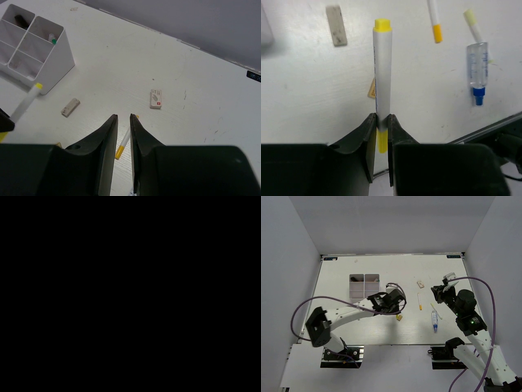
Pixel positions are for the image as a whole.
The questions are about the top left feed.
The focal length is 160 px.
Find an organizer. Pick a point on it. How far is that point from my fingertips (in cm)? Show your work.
Where the fingertips would meet: pixel (123, 118), depth ≈ 14.9 cm
Organizer: pixel (45, 71), depth ≈ 41.1 cm
Ahead = object depth − fingertip depth = 41.1 − 14.9 = 26.2 cm
Right of the fingertips ≈ -21.5 cm
Down from the fingertips ≈ -9.1 cm
Distance = √(ahead² + right² + down²) = √(26.2² + (-21.5)² + (-9.1)²) = 35.1 cm
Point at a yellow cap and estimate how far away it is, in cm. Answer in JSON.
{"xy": [120, 152], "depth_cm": 38.5}
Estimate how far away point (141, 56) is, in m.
0.56
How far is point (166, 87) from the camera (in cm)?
49.7
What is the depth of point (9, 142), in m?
0.38
